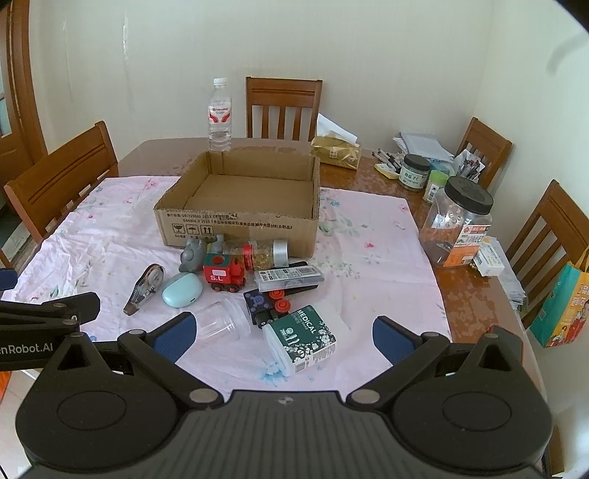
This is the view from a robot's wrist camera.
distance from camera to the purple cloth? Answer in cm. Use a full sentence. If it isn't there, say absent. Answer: absent
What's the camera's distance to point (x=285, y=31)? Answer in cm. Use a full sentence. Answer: The estimated depth of point (x=285, y=31) from the camera is 103.6 cm.
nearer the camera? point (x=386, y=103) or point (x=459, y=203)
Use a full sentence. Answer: Of point (x=459, y=203) and point (x=386, y=103), the one nearer the lens is point (x=459, y=203).
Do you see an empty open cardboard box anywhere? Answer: yep
